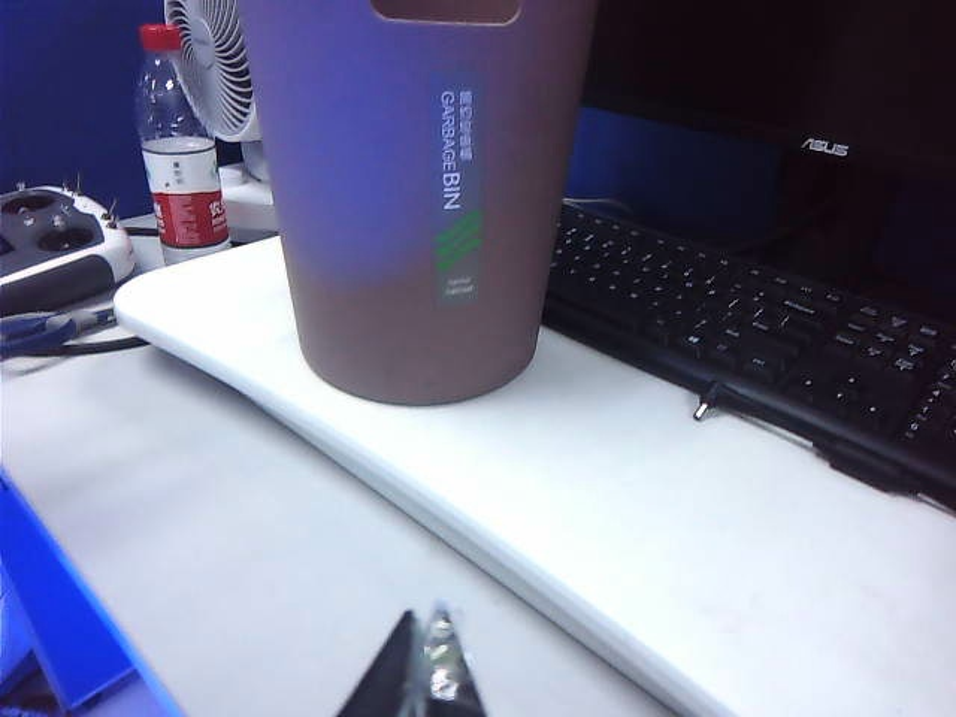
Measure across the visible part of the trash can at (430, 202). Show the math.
Actual span ~ 15.9 cm
Endpoints: (275, 202), (559, 202)
Apparent span = 559 - 275 = 284 px
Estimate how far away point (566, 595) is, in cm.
31.3
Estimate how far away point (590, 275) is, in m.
0.530
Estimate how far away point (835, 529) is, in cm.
34.9
